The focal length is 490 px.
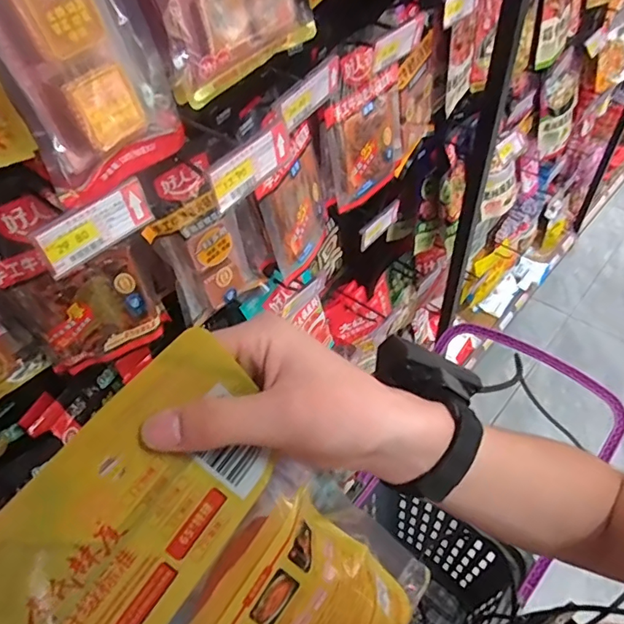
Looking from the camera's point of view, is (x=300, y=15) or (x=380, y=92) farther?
(x=380, y=92)

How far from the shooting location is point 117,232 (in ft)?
1.39

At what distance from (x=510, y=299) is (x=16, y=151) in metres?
1.79

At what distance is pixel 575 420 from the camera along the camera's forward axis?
5.480 feet

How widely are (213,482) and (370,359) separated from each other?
3.160 feet

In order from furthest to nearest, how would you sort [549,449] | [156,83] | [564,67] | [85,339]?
[564,67] > [85,339] > [156,83] > [549,449]

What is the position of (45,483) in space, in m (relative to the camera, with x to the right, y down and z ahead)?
(-0.103, 0.066, 0.189)

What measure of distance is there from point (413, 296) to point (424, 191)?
33.4 centimetres

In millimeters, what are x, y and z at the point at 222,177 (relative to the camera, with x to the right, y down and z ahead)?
(-76, -115, 417)

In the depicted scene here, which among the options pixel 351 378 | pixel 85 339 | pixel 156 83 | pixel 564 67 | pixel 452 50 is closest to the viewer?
pixel 351 378

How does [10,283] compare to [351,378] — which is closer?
[351,378]

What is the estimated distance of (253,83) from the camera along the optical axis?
58.6 centimetres

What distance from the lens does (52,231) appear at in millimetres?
384

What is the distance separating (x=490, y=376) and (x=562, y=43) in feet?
3.57

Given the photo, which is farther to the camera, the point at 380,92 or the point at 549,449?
the point at 380,92

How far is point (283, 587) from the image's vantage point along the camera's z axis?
8.94 inches

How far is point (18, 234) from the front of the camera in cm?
50.3

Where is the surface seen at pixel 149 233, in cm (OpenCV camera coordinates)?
(-17.7, -8.6, 53.4)

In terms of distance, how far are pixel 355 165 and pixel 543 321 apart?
1477 mm

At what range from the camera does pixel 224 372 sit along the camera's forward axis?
0.23 meters

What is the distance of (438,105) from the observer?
923 mm

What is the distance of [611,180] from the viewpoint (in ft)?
7.20

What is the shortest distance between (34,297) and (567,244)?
80.07 inches
